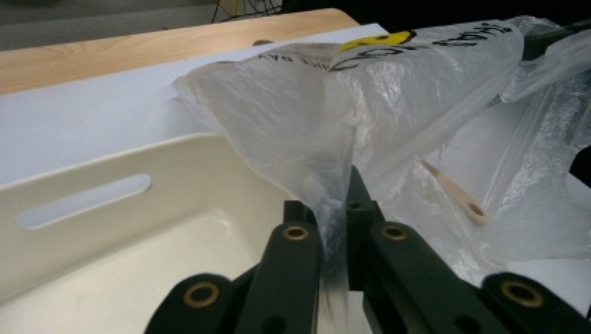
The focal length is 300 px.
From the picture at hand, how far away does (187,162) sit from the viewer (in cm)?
20.6

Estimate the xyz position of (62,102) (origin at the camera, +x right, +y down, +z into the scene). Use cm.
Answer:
(-23.1, -6.4, 29.6)

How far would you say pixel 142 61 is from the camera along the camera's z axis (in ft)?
1.280

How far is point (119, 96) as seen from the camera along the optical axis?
0.320 m

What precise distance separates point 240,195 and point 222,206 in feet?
0.085

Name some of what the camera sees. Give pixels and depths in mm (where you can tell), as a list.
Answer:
- film [307,125]
- cream tray [105,235]: 208 mm

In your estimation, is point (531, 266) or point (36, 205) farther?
point (531, 266)

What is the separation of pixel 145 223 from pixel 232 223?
0.067 metres

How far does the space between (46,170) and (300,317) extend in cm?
29.5

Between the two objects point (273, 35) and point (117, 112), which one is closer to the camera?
point (117, 112)

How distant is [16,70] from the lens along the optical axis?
0.329 m

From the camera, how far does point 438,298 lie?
0.171 feet

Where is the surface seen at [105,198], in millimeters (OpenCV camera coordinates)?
(-160, 26, 252)

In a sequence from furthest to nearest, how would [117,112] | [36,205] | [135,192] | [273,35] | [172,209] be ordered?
[273,35] → [117,112] → [172,209] → [135,192] → [36,205]

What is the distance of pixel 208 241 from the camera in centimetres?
24.9

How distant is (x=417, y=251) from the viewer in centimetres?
6.5

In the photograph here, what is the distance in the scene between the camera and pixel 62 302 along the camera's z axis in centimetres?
20.1

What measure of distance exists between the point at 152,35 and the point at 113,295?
361mm
